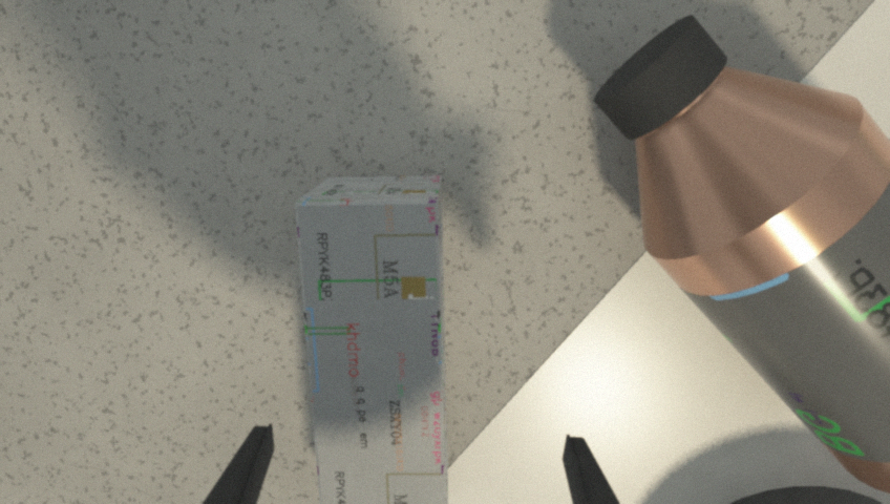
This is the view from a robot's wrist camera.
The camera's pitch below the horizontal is 75°.
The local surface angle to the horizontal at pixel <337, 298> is 0°.
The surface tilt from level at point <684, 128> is 40°.
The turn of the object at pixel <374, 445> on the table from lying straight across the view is 89°.
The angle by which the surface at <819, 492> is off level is 90°.
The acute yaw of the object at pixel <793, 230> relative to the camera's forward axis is 47°.
